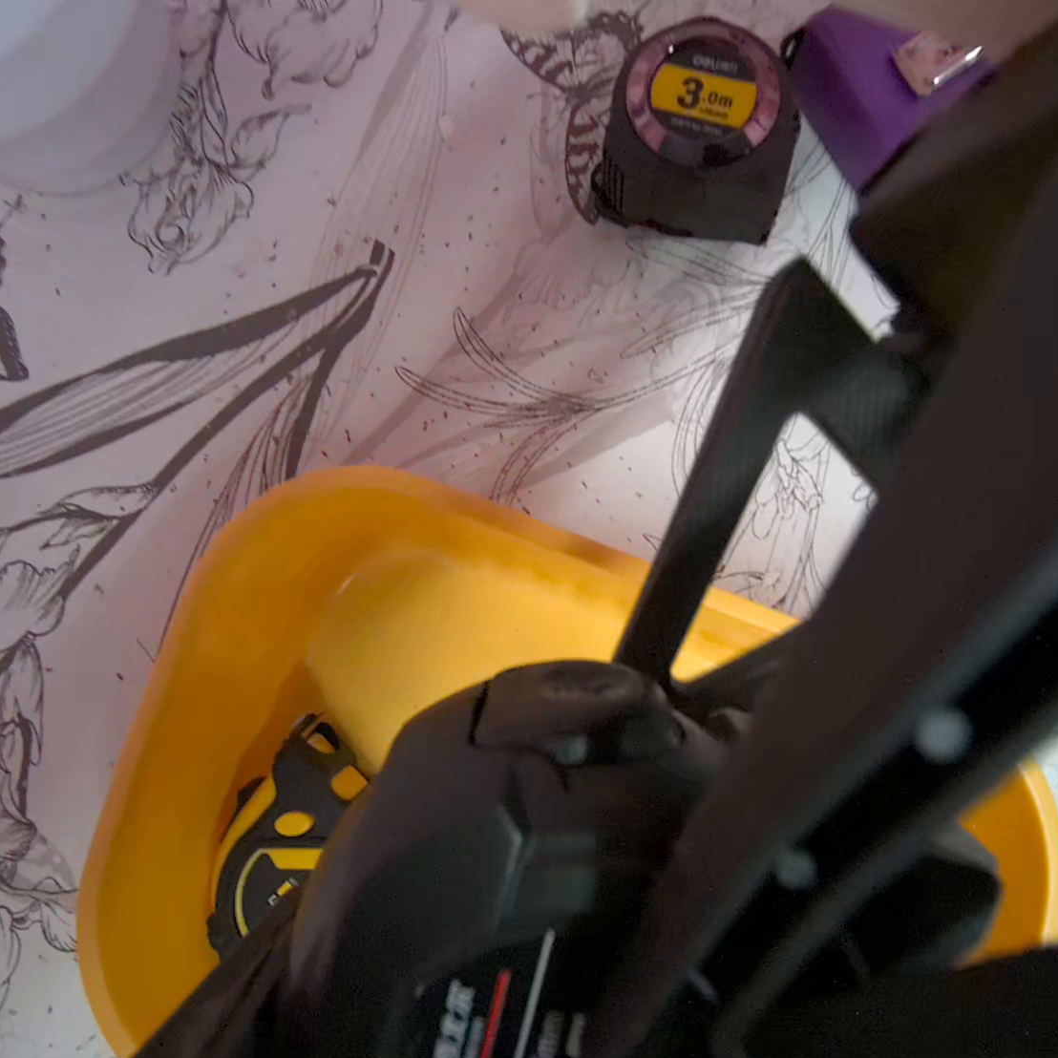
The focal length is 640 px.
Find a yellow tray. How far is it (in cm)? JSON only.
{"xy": [375, 586], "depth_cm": 22.7}
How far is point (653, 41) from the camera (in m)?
0.201
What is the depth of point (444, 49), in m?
0.251
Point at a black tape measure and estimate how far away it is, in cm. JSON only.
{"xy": [700, 145], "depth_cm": 20.5}
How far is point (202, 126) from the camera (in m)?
0.248
